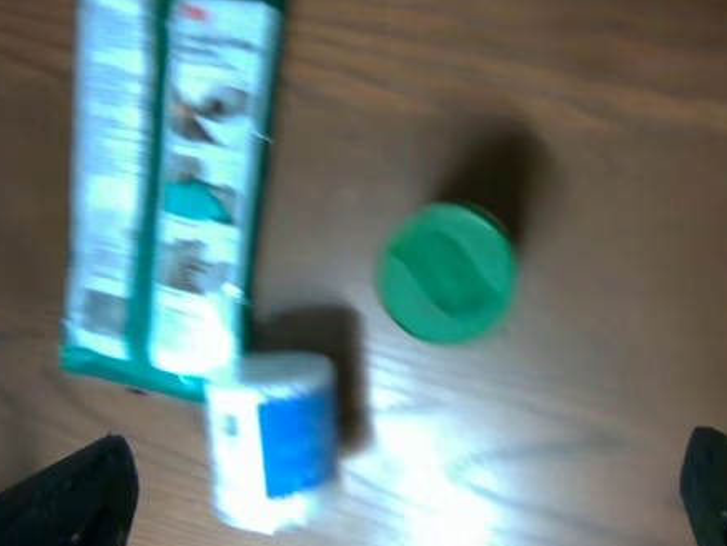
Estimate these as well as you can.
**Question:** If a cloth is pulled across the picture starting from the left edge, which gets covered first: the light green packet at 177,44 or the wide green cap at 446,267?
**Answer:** the light green packet

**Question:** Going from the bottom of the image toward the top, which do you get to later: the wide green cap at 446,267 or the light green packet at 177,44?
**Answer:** the light green packet

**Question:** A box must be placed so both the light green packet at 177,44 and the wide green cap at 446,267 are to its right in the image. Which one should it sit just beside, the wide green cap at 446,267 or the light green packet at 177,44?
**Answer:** the light green packet

